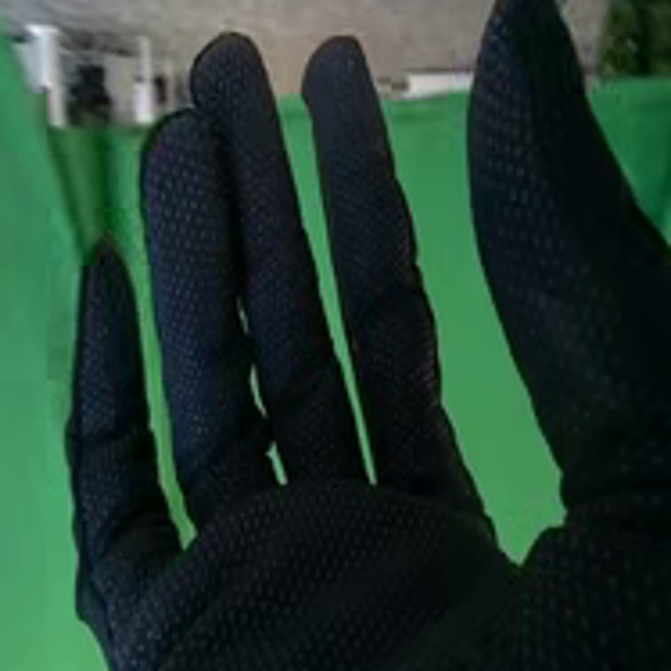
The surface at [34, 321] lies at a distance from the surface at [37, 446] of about 148 mm.
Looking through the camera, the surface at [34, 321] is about 757 mm away.
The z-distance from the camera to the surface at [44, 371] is 779 mm.
